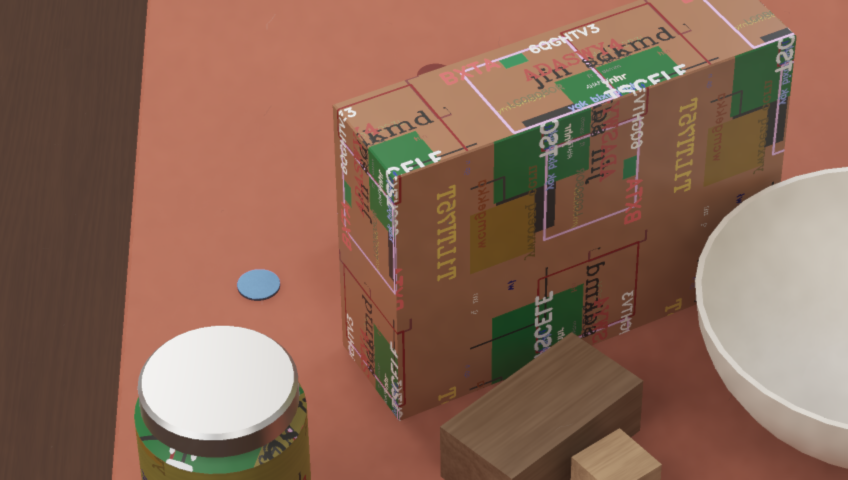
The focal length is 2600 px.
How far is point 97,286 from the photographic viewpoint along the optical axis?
272.1 cm

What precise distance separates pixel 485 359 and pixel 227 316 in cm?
14.5

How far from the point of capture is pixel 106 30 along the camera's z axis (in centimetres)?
304.8

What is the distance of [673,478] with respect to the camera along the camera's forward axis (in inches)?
49.85

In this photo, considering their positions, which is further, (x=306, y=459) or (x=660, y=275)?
(x=660, y=275)

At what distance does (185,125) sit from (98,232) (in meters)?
1.333

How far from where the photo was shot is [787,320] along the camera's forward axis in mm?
1330

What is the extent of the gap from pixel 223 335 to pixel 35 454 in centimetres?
141.3

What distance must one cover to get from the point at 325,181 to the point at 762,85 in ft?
0.900

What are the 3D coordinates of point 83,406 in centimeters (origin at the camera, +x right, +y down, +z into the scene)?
(-33.9, 16.6, 259.1)

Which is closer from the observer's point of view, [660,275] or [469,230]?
[469,230]

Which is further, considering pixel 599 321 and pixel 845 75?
pixel 845 75

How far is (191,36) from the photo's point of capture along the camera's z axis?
1531 mm

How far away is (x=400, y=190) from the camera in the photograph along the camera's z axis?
3.923 ft

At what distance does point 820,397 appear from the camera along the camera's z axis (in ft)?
4.266

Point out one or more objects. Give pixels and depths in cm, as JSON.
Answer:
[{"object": "coin", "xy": [258, 285], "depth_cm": 136.8}, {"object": "block", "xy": [542, 417], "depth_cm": 124.9}]

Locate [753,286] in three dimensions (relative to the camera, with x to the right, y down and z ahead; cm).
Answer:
(16.8, 2.4, 132.3)

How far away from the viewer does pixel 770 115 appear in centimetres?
129.3
